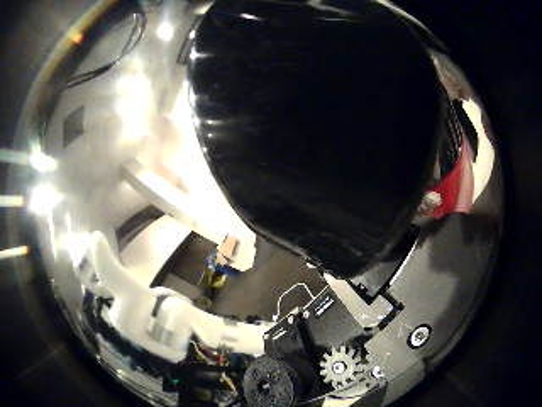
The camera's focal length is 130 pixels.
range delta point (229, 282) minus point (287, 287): 1.59 m.
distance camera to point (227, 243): 2.41 m.
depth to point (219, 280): 3.16 m.
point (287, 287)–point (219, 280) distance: 2.80 m.
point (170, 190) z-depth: 2.72 m.
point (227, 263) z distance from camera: 2.36 m.
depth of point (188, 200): 2.83 m.
